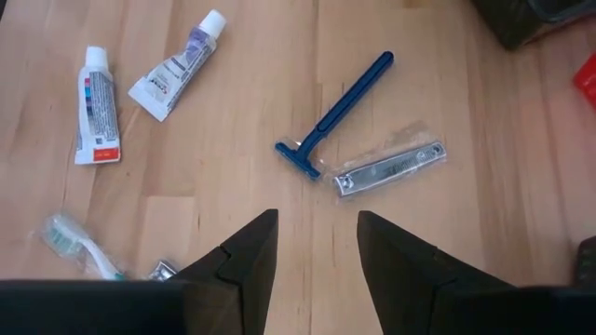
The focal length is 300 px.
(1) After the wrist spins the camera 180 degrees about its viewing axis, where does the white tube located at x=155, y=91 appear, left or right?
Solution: right
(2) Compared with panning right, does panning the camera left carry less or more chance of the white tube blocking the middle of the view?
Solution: more
